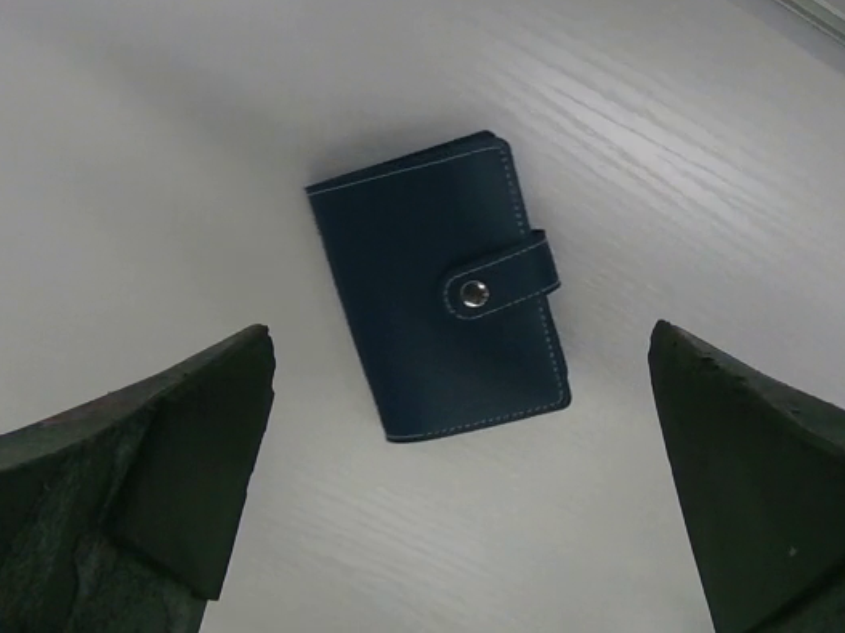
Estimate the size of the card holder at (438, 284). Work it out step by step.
Actual size ≈ 10.6 cm
Edges: (407, 155), (493, 426)
Apparent size = √((493 − 407)² + (426 − 155)²) = 284 px
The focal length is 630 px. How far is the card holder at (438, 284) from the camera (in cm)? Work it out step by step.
Depth = focal length × actual size / apparent size = 630 × 10.6 / 284 = 23.5 cm
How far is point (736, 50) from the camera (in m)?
0.232
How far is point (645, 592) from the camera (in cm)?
27.1
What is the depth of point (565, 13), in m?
0.230
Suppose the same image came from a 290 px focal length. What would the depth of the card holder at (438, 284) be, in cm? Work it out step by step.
Depth = focal length × actual size / apparent size = 290 × 10.6 / 284 = 10.8 cm
